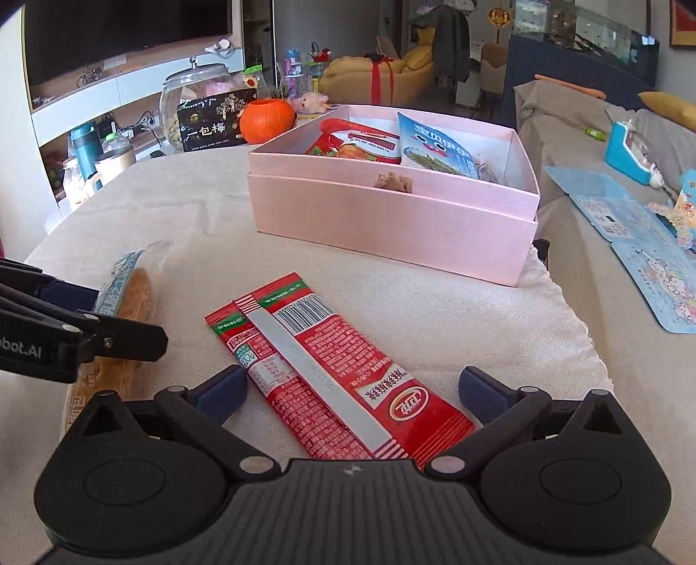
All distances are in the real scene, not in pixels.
[INFO] est. distance point (463,349) to point (435,50): 202.6 cm.
[INFO] 3D dist point (484,247) to point (601,243): 41.3 cm.
[INFO] depth at point (463,349): 16.2 cm.
[INFO] nearest pick (point (435,50), point (361,224)): Point (361,224).
[INFO] farther item, point (215,301) vs point (459,445): Point (215,301).
[INFO] point (601,243) camera depth: 42.1 cm.
[INFO] depth at point (484,247): 18.7 cm.
